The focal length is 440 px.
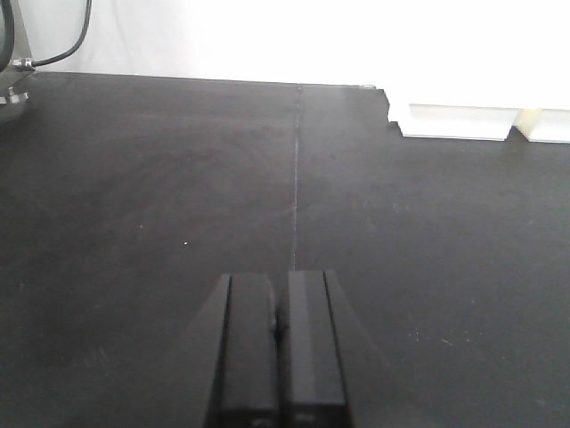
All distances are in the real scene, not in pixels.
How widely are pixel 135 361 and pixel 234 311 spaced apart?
0.694 ft

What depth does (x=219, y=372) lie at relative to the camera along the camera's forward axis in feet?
0.26

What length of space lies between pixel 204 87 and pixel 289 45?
6.06 inches

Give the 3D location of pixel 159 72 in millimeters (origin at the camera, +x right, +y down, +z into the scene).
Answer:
(-199, -207, 751)

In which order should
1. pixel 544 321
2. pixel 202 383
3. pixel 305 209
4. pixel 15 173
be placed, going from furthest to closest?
pixel 15 173 → pixel 305 209 → pixel 544 321 → pixel 202 383

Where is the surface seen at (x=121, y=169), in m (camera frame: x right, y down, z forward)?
(-0.168, -0.026, 0.477)

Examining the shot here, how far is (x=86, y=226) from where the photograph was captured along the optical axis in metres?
0.39

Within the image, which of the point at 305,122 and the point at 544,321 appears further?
the point at 305,122

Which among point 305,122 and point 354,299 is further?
point 305,122

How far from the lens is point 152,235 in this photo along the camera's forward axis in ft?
1.25

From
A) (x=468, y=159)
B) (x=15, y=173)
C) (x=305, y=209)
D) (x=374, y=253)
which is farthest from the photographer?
(x=468, y=159)

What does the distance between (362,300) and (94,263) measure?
0.687ft

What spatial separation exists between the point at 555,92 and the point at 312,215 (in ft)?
1.11

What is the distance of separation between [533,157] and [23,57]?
0.68 meters

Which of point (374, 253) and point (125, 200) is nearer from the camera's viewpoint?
point (374, 253)

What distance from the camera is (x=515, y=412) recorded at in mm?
253

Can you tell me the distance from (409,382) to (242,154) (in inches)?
12.37

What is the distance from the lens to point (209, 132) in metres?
0.56

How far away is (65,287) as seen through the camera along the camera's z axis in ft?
1.07

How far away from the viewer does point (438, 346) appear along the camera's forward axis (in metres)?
0.29

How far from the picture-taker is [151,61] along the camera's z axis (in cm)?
74.4

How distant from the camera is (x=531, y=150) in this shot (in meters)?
0.54

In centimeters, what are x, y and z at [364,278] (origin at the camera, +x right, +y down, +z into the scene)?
(6.8, 6.6, 34.2)
